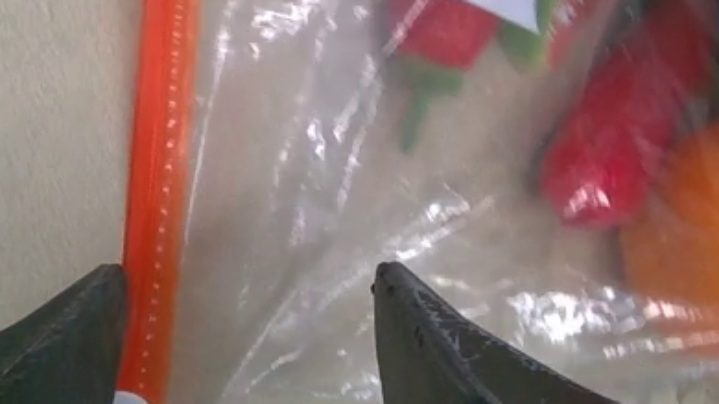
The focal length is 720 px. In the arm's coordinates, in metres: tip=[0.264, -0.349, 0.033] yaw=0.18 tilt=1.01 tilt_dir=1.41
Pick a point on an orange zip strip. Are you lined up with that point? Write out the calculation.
Orange zip strip: at (157, 185)
Spot straight below the gripper: (213, 274)
Gap right in the image: about -0.015 m
Gap up in the image: about 0.020 m
Image right, in the arm's axes = (cos(yaw), sin(yaw)) = (cos(0.18), sin(0.18)) = (0.984, 0.179)
Image up, in the arm's axes = (-sin(yaw), cos(yaw)) = (-0.179, 0.984)
Move = gap right * image right + gap up * image up = -0.015 * (0.984, 0.179) + 0.020 * (-0.179, 0.984) = (-0.018, 0.017) m
New position = tip + move = (0.264, -0.349) + (-0.018, 0.017) = (0.246, -0.332) m
Distance to move = sqrt((-0.018)^2 + 0.017^2) = 0.025 m
Lined up (within 0.02 m)? 0.025 >= 0.02, so no
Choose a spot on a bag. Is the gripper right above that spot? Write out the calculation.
Bag: at (402, 61)
Spot straight below the gripper: (213, 274)
Gap right in the image: about 0.051 m
Gap up in the image: about 0.054 m
Image right, in the arm's axes = (cos(yaw), sin(yaw)) = (cos(0.18), sin(0.18)) = (0.984, 0.179)
Image up, in the arm's axes = (-sin(yaw), cos(yaw)) = (-0.179, 0.984)
Move = gap right * image right + gap up * image up = 0.051 * (0.984, 0.179) + 0.054 * (-0.179, 0.984) = (0.041, 0.062) m
New position = tip + move = (0.264, -0.349) + (0.041, 0.062) = (0.305, -0.287) m
Distance to move = sqrt(0.041^2 + 0.062^2) = 0.074 m
Lined up (within 0.02 m)? 0.074 >= 0.02, so no
